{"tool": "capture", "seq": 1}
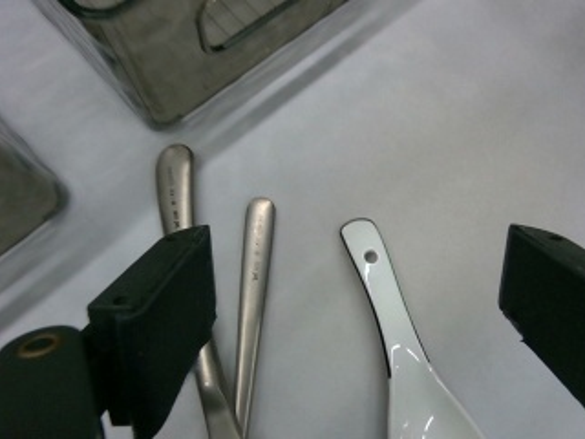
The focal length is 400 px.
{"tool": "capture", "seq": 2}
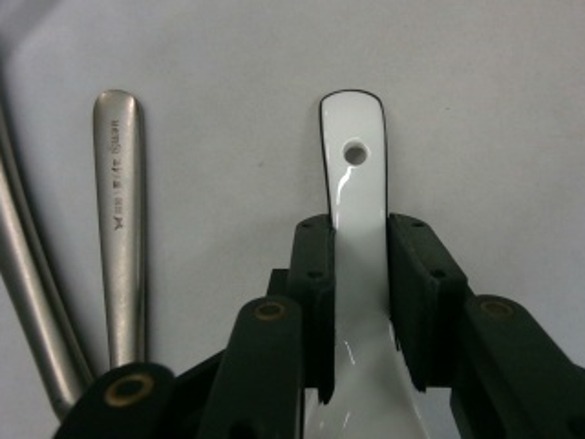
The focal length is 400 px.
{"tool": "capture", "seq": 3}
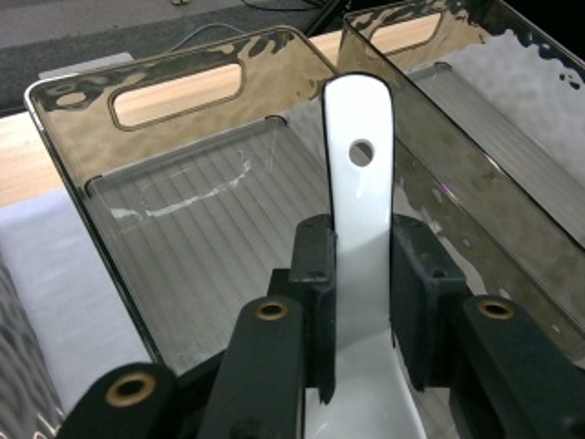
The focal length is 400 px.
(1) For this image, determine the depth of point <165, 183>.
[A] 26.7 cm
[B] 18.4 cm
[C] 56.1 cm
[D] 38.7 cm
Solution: A
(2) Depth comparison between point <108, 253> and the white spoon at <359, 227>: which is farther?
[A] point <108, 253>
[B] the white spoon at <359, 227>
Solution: A
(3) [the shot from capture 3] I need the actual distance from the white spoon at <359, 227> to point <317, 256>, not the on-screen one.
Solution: 1.5 cm.
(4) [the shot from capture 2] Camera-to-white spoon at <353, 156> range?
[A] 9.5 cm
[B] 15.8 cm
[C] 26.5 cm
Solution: A
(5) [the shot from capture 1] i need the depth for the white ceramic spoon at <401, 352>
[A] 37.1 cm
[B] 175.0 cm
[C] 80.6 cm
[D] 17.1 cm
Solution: D
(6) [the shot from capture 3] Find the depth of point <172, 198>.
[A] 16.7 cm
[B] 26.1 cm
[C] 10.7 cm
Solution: B
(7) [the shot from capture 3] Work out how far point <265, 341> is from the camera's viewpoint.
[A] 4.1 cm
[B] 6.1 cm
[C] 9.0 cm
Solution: B
